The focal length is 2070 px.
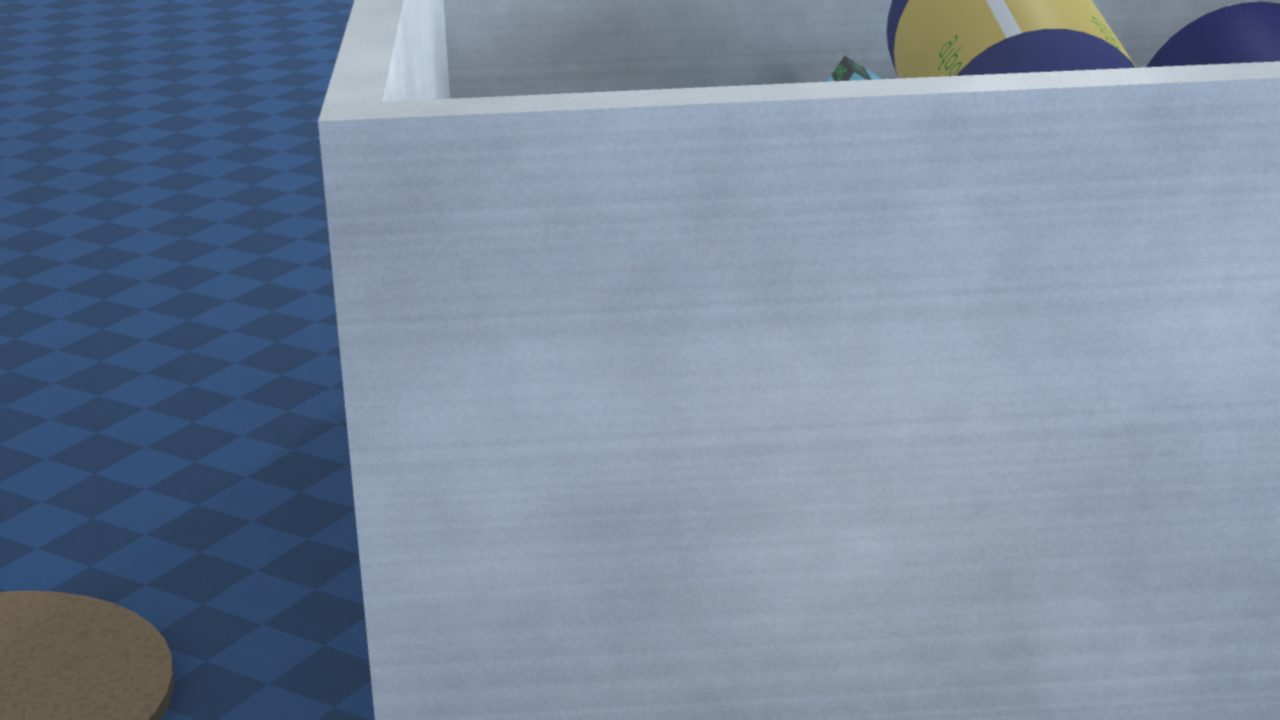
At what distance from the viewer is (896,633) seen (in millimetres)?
438

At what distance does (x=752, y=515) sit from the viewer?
0.42 m

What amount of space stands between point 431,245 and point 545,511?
62 millimetres

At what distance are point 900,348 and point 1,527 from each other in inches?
12.39

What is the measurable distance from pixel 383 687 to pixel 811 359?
0.376 ft

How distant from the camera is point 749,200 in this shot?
39.8cm

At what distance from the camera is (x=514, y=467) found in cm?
41.8

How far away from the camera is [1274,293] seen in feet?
1.35

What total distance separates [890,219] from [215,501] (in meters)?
0.29

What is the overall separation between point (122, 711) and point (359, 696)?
0.189 feet

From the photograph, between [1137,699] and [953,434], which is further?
[1137,699]

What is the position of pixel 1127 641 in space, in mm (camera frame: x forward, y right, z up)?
(442, 104, -60)

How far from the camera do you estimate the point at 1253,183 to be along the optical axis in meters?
0.40

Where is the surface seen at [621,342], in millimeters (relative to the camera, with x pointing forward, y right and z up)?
(409, -4, 3)

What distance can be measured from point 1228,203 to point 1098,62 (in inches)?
4.31

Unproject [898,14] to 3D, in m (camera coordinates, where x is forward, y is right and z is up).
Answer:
(0.582, 0.073, 0.097)

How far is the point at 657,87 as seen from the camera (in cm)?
68.6

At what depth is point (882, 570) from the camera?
432 millimetres

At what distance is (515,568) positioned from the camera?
42.7cm
